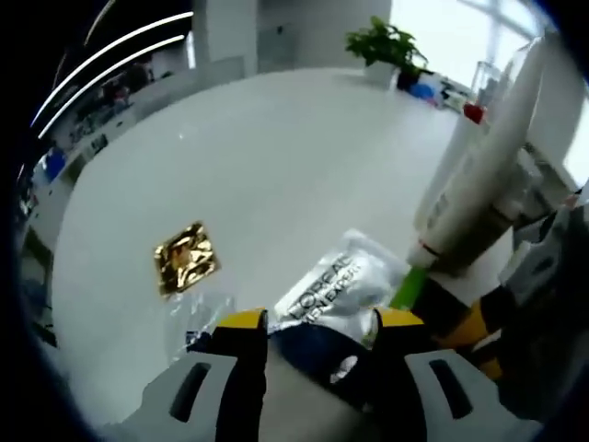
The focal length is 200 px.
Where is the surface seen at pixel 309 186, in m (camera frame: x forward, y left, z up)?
(0.208, 0.005, 0.043)

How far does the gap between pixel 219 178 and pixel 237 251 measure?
0.112 meters

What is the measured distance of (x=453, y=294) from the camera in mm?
135

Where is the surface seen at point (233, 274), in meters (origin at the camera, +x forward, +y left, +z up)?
(0.143, 0.064, -0.038)

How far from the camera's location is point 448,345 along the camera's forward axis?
9.2 cm

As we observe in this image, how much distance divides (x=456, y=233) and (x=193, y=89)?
1.284m

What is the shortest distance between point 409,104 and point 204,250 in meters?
0.692

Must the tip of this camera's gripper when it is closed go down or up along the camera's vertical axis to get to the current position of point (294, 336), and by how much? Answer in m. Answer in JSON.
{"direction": "down", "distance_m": 0.023}

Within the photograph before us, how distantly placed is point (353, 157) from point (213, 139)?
238 millimetres

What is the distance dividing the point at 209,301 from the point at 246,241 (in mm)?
61

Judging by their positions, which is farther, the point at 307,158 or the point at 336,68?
the point at 336,68

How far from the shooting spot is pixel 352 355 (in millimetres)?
108

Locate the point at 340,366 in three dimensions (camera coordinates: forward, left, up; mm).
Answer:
(103, -17, -91)

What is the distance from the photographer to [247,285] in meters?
0.139

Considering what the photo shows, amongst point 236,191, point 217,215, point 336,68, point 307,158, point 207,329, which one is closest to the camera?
point 207,329

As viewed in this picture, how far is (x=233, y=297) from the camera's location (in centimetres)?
13.2

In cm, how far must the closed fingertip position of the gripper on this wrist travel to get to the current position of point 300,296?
1.3

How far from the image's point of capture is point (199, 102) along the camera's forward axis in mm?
479

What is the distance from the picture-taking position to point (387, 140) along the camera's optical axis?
0.958 feet

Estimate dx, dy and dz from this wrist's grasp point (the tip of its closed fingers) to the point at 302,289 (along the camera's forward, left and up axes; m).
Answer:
(0.014, 0.006, 0.004)

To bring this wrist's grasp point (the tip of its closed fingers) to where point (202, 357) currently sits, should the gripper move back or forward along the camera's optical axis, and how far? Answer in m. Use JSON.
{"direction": "back", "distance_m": 0.069}

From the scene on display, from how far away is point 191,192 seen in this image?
20.0 centimetres

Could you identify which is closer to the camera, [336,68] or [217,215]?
[217,215]

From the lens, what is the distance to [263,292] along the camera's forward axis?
137 millimetres

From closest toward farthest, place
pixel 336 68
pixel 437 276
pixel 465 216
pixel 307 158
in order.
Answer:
1. pixel 465 216
2. pixel 437 276
3. pixel 307 158
4. pixel 336 68

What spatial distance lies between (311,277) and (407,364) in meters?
0.099

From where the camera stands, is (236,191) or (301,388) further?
(236,191)
